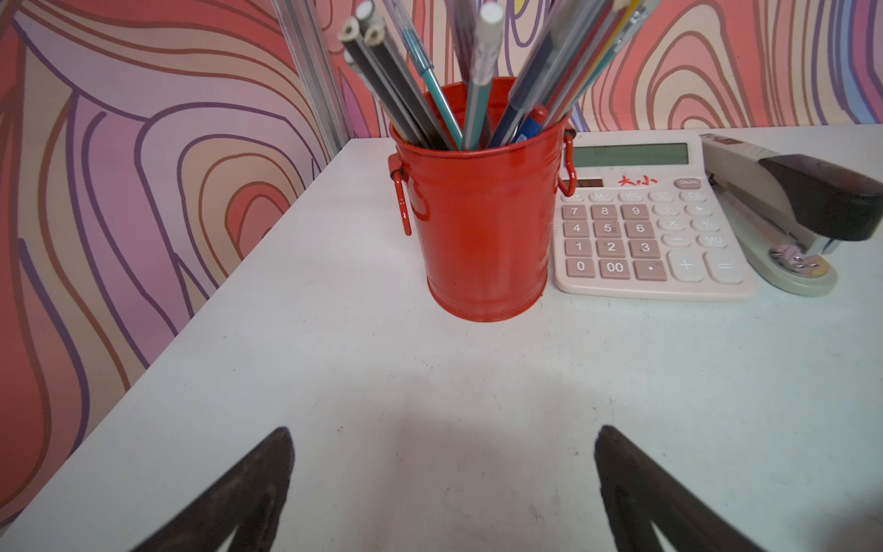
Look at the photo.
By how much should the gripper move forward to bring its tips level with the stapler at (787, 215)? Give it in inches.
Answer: Roughly 5.0 inches.
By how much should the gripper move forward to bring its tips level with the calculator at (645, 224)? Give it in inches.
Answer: Roughly 6.0 inches.
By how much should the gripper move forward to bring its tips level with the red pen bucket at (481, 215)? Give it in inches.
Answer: Roughly 3.4 inches.
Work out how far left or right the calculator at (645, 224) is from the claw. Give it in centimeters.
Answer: Right: 14.6 centimeters.
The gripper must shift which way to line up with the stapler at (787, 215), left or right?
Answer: Right.
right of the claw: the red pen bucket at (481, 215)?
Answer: Yes.
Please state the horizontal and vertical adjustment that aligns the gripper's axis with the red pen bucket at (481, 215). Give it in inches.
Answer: Right: 0.8 inches, up: 1.6 inches.
